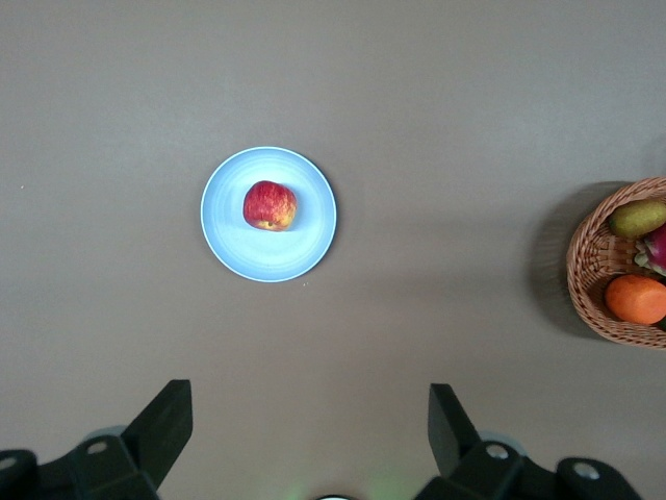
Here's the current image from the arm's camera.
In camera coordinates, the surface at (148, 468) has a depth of 118 mm.
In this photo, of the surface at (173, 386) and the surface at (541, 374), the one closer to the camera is the surface at (173, 386).
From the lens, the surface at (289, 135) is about 592 mm away.
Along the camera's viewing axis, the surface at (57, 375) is 665 mm out.
